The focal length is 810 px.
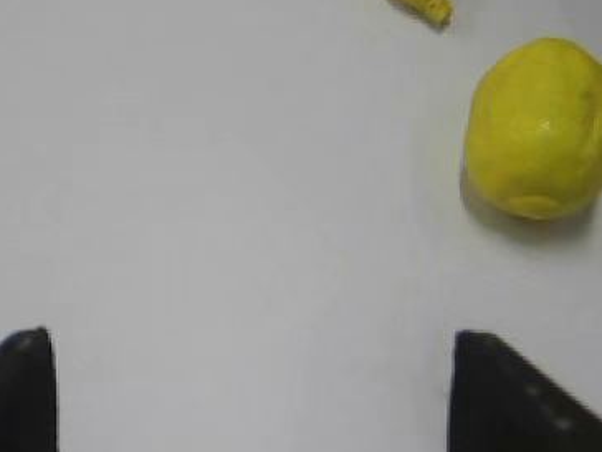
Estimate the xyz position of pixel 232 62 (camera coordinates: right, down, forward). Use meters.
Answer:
(-0.039, -0.093, 0.453)

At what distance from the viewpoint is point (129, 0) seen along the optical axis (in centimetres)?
48.0

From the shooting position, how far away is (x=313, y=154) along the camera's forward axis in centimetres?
41.9

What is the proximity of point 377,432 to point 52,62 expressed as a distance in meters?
0.27

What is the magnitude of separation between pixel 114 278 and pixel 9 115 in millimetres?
124

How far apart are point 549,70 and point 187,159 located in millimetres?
179

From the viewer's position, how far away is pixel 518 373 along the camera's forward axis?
0.11 metres

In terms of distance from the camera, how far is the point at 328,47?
18.06 inches

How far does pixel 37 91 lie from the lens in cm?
44.3

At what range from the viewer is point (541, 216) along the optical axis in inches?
14.59

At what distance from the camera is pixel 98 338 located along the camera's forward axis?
0.37 m

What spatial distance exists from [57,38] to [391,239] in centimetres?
23.1

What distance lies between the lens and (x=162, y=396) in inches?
13.88

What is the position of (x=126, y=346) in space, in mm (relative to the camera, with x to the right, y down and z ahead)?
(-79, 54, 364)

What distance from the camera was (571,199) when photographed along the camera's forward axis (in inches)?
14.15

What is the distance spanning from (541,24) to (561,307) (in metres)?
0.18

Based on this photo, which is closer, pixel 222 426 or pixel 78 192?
pixel 222 426

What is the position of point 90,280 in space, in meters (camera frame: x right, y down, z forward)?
(-0.100, 0.026, 0.381)

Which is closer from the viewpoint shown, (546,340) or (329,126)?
(546,340)

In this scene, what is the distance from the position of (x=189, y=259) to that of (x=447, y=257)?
0.398ft

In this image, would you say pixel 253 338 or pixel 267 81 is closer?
pixel 253 338
